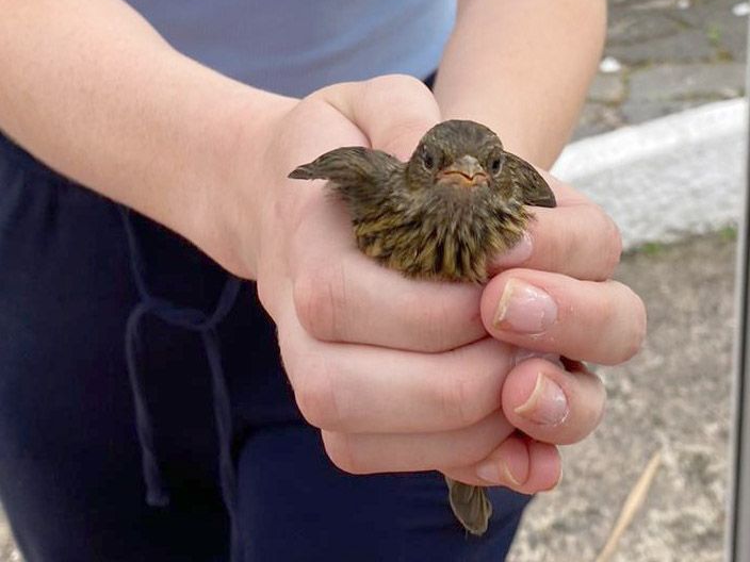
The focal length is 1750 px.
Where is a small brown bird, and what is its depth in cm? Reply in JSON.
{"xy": [439, 219], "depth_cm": 57.9}
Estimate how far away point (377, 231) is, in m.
0.57
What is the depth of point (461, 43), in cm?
71.0
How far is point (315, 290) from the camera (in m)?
0.54
